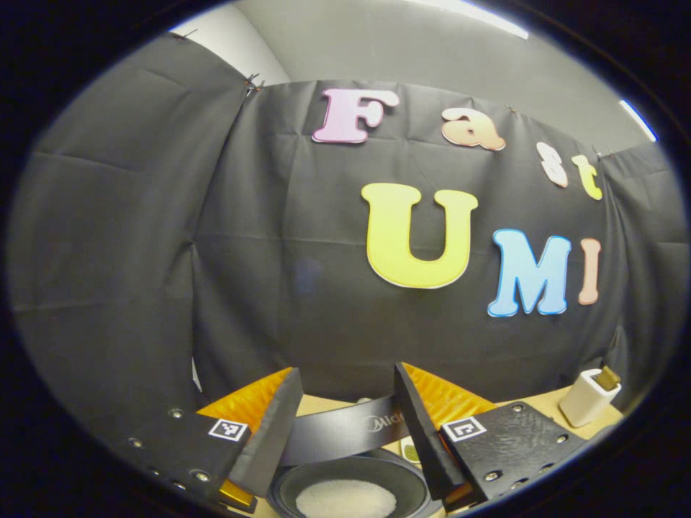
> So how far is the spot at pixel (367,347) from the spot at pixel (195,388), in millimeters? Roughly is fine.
642 millimeters
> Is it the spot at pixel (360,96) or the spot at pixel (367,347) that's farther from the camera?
The spot at pixel (360,96)
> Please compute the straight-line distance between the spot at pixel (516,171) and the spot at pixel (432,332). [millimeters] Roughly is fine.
750 millimeters
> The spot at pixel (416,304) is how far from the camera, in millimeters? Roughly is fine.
625 millimeters
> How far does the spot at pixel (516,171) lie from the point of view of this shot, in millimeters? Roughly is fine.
644 millimeters
